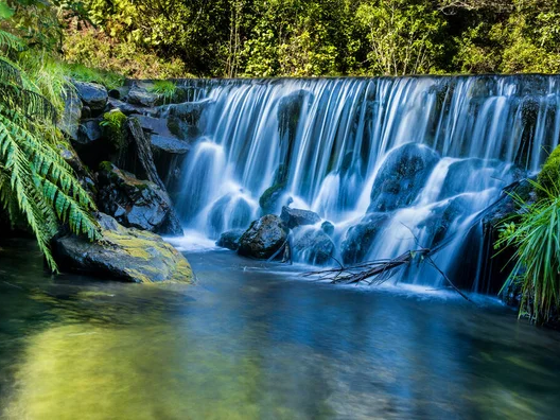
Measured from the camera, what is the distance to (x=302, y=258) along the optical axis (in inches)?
314

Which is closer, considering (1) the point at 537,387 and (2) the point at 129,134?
(1) the point at 537,387

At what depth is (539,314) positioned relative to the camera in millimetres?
5208

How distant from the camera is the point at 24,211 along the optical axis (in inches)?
195

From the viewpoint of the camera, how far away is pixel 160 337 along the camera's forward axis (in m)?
4.04

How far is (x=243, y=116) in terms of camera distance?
11.6 metres

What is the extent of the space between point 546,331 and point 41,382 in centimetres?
415

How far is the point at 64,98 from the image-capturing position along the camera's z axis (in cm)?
906

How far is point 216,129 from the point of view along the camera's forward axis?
11.7m

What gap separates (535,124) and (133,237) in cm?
605

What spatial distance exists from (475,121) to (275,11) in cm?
954

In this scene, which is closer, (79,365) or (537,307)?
(79,365)

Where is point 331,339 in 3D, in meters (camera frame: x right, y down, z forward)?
(0.40, 1.02, 4.40)

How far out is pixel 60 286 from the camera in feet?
16.8

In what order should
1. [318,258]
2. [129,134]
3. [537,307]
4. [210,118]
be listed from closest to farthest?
1. [537,307]
2. [318,258]
3. [129,134]
4. [210,118]

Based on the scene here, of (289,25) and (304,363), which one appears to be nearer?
(304,363)

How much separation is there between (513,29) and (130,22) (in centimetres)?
1155

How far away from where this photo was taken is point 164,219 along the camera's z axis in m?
9.20

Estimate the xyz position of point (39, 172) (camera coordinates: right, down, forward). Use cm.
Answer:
(-225, -35, 530)

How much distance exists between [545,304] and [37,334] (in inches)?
170

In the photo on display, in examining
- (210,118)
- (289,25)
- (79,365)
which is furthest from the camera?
(289,25)

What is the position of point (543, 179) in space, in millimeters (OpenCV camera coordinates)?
(2942, -337, 6261)

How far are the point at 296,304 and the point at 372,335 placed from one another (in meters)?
0.98
